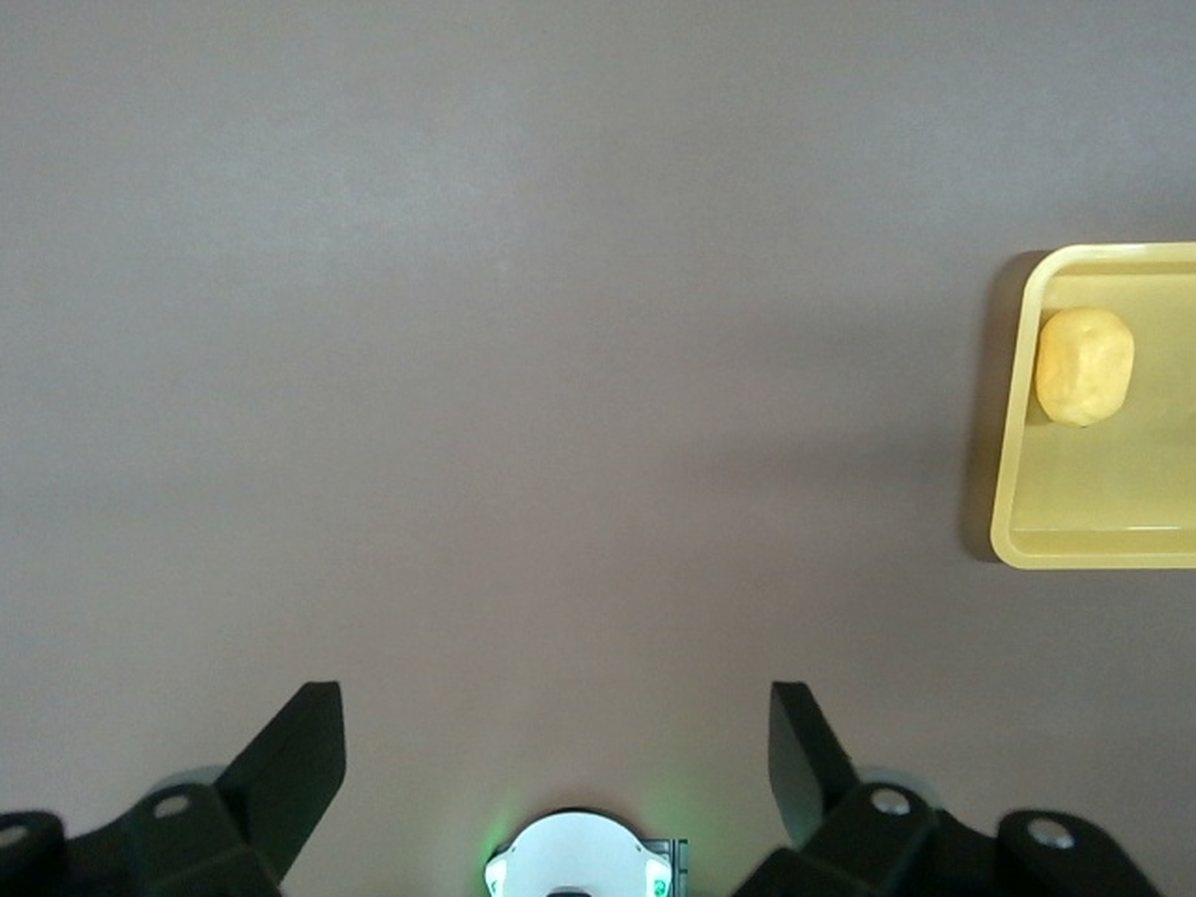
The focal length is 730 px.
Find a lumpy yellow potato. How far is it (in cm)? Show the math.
Pixel: (1086, 344)
Endpoints: (1084, 309), (1084, 425)
Size in pixels = 425 - 309 = 116 px
True size ~ 8.8 cm
Depth = focal length * true size / size in pixels = 730 * 8.8 / 116 = 55.4 cm
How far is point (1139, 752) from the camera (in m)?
0.68
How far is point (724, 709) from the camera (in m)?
0.69
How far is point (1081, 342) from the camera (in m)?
0.54
